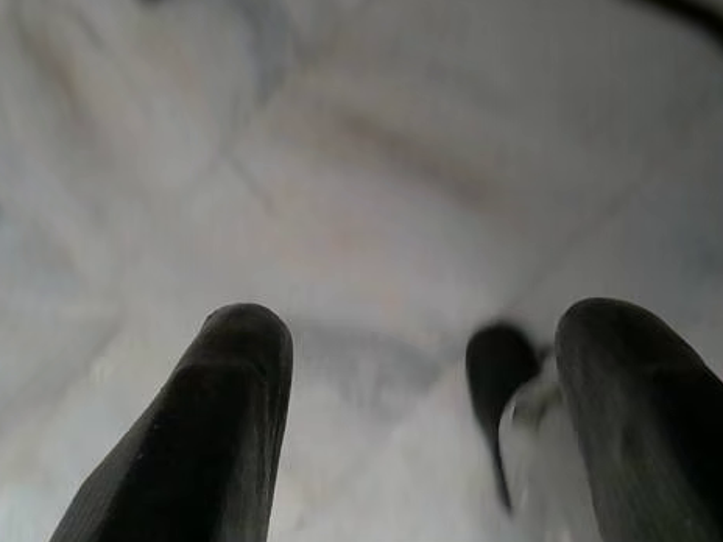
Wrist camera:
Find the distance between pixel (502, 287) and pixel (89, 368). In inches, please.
Straight line: 17.1 inches.
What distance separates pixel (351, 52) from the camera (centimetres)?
The depth is 66.3 centimetres.
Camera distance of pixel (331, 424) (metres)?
0.640 metres, roughly.
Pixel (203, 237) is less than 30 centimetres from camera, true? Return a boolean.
false
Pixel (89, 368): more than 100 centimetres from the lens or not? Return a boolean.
false
